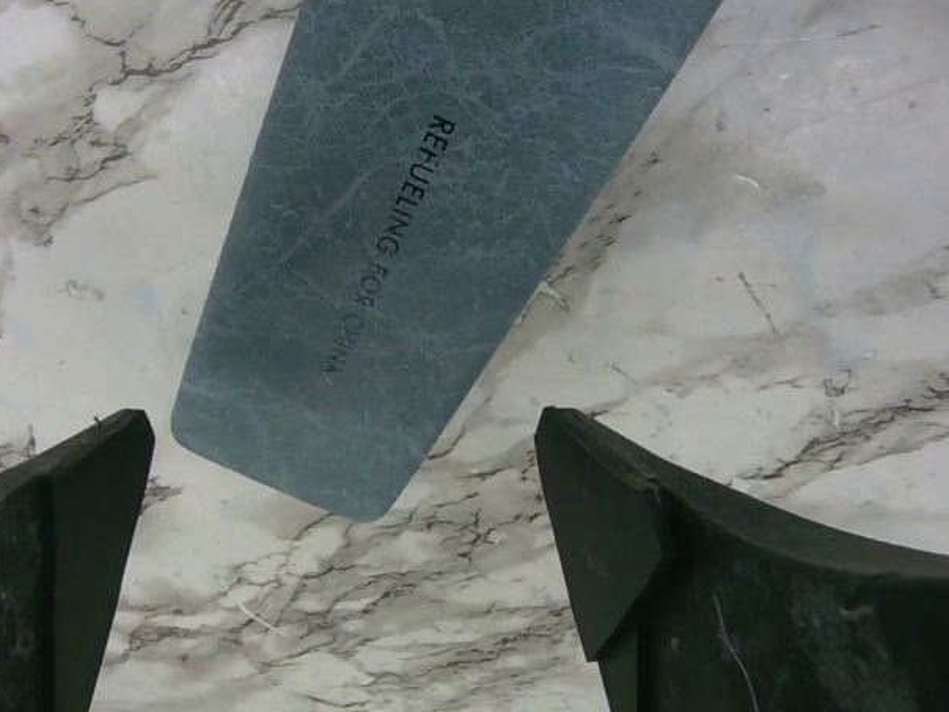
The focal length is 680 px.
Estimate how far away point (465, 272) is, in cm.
14.4
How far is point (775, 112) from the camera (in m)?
0.15
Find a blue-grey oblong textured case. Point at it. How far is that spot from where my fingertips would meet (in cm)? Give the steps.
Where the fingertips would meet: pixel (344, 423), depth ≈ 14.9 cm
Blue-grey oblong textured case: pixel (479, 68), depth ≈ 12.1 cm
Forward = object depth - fingertip depth = 12.1 - 14.9 = -2.8 cm
Right of the fingertips ≈ 2.5 cm
Down from the fingertips ≈ -6.7 cm
Straight-line distance = √(forward² + right² + down²) = √((-2.8)² + 2.5² + (-6.7)²) = 7.7 cm
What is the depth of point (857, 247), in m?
0.16
